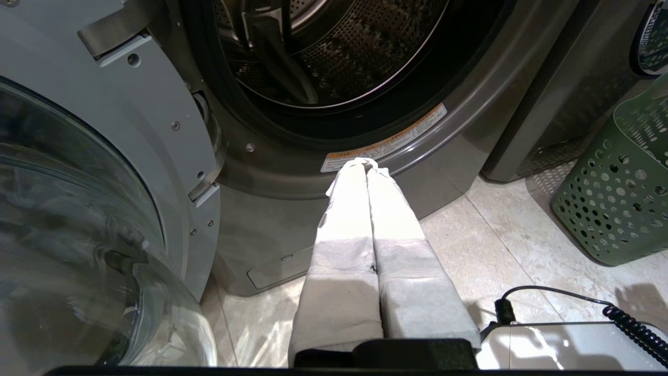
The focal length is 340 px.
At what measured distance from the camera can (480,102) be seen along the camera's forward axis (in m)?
0.60

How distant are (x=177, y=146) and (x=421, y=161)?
0.45 m

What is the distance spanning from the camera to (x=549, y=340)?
49.5 centimetres

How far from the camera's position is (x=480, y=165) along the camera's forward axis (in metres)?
0.81

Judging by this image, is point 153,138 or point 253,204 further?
point 253,204

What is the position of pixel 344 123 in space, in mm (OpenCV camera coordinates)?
(22, -122, 575)

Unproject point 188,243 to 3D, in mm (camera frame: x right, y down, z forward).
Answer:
(-154, 51, 369)

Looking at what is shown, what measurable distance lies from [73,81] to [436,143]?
544 mm

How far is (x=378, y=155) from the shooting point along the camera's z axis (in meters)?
0.60

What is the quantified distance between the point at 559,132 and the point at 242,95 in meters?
0.76

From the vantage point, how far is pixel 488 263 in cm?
82.9

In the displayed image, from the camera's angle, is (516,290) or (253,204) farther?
(516,290)

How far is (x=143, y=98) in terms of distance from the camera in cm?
25.5

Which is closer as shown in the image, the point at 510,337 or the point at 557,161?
the point at 510,337

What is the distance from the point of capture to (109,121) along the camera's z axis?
239 millimetres

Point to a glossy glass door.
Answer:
(68, 235)

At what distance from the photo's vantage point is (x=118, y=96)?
23.7 centimetres

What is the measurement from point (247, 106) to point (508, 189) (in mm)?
804
